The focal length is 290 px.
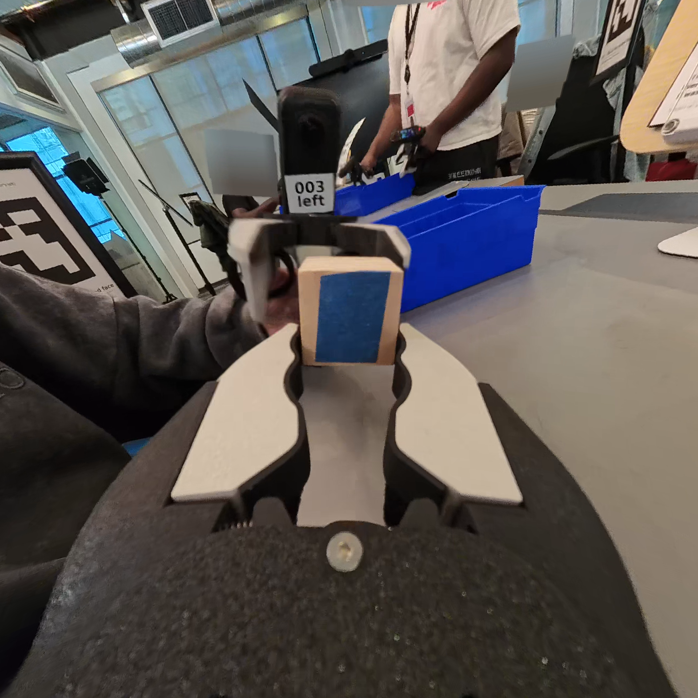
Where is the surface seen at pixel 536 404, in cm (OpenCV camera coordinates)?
(14.7, 4.3, 22.9)

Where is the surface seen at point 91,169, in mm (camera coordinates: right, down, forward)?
(-2478, -1732, 2821)

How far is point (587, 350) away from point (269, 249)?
0.913 ft

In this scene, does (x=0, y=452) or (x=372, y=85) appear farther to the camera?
(x=372, y=85)

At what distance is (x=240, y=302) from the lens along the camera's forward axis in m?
0.338

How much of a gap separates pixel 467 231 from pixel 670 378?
0.832 feet

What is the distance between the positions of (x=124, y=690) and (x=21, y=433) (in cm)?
30.6

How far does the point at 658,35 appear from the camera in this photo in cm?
284.7

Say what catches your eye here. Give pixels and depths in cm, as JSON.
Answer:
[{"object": "blue bin", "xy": [472, 241], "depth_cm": 39.1}, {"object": "grey counter", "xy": [566, 321], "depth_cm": 30.1}, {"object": "cube", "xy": [349, 311], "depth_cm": 11.4}]

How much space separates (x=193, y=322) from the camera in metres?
0.355

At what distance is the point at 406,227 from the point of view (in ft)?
1.848

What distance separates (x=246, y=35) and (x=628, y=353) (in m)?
5.530

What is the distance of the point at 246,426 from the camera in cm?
7.7

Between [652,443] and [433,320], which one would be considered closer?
[652,443]

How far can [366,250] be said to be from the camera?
17.2 centimetres

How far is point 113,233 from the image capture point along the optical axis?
13.373ft

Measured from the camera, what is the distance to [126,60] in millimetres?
3221

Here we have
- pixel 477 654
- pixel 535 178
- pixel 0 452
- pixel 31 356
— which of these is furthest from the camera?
pixel 535 178
